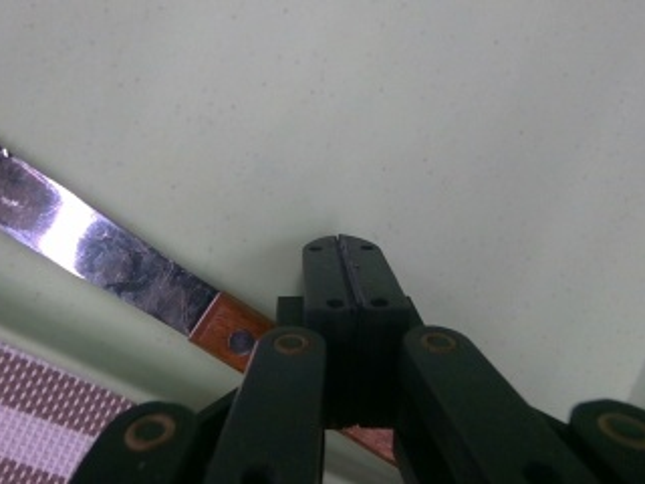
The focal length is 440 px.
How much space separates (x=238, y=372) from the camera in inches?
3.64

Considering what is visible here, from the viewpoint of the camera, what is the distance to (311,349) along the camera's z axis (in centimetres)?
6.8

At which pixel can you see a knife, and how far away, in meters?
[47, 216], 0.098 meters

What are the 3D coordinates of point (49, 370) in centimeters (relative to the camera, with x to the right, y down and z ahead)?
(-6.5, 3.1, 10.1)

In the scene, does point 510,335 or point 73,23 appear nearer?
point 73,23

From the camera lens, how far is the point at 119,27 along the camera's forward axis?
10.1cm

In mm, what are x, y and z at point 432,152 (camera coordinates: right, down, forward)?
(30, -25, 121)

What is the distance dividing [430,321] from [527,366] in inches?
1.33

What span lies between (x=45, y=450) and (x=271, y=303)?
2.54 inches

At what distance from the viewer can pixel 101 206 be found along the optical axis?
101 mm

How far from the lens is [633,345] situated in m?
0.138

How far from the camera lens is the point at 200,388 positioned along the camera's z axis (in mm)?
103

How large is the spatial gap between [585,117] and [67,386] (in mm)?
159

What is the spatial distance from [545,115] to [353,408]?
4.00 inches

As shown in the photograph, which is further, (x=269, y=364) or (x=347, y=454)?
(x=347, y=454)

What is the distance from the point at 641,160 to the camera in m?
0.137

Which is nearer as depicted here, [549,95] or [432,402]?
[432,402]

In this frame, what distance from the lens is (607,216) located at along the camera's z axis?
0.441 ft
